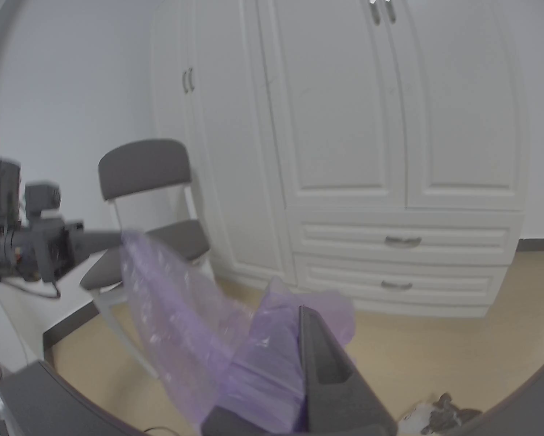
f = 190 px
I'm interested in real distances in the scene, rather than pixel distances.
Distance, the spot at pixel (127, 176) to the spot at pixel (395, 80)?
The spot at pixel (395, 80) lies at a distance from the spot at pixel (127, 176) of about 96.7 cm.
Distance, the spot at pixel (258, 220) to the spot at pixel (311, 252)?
The spot at pixel (311, 252) lies at a distance from the spot at pixel (258, 220) of about 25.0 cm.
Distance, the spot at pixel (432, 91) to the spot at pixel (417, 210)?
The spot at pixel (417, 210) lies at a distance from the spot at pixel (432, 91) of about 33.1 cm.
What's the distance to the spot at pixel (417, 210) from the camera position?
Measured from the camera, the spot at pixel (417, 210) is 44.5 cm away.
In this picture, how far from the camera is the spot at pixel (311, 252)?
Looking through the camera, the spot at pixel (311, 252) is about 68.7 cm away.
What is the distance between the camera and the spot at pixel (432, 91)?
The camera sees the spot at pixel (432, 91) at a depth of 31.7 cm.
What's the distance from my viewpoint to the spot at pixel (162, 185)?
The spot at pixel (162, 185) is at a depth of 72.4 cm.
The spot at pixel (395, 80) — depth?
Looking through the camera, the spot at pixel (395, 80) is about 35.9 cm away.
